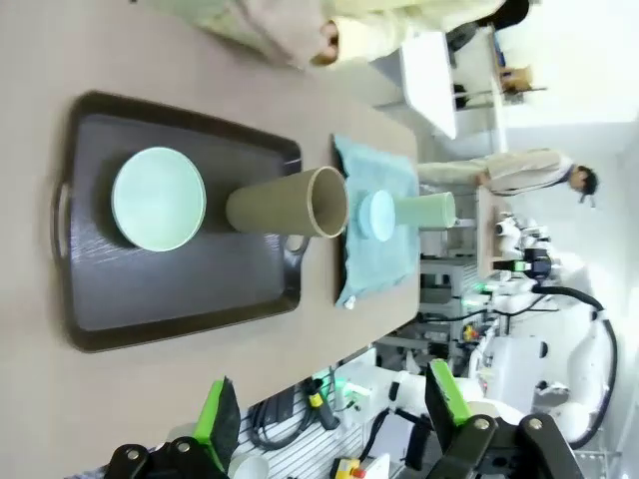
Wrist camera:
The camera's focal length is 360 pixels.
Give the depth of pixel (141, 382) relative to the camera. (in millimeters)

Roughly 423 millimeters.

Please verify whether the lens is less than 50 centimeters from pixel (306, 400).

no

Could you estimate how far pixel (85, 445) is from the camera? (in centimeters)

Somewhere near 33.9 centimeters.

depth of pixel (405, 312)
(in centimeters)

I'd estimate 119.5 centimeters.

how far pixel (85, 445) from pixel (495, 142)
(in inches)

About 190.3 inches apart.

